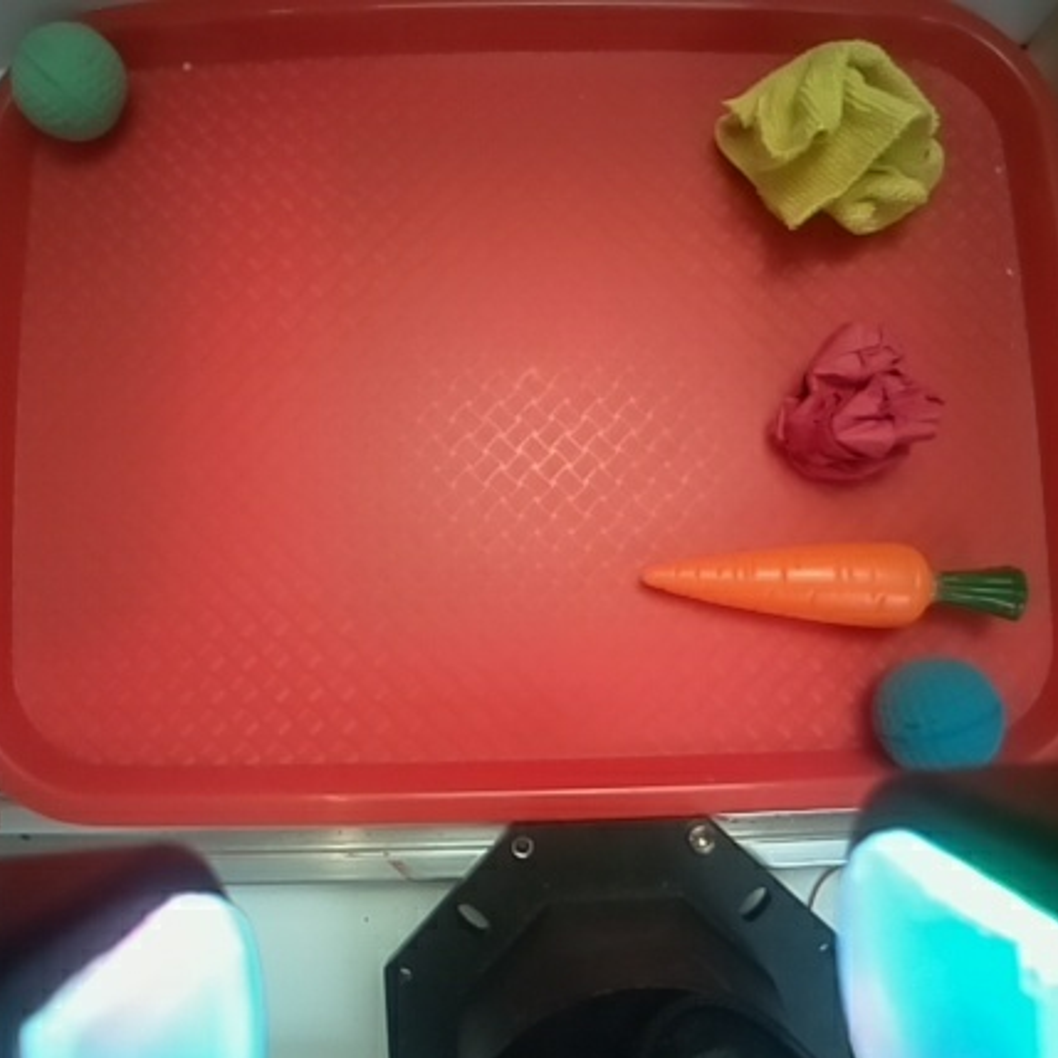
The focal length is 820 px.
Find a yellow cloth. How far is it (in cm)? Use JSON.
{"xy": [836, 137], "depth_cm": 25.5}
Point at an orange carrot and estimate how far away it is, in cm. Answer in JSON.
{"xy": [807, 587], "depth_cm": 27.0}
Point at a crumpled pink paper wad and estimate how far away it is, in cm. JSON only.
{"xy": [856, 409], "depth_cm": 25.6}
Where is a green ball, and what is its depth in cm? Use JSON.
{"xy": [67, 82], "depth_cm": 27.2}
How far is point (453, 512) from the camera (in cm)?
28.8
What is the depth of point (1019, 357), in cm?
29.7
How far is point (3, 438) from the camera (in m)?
0.283
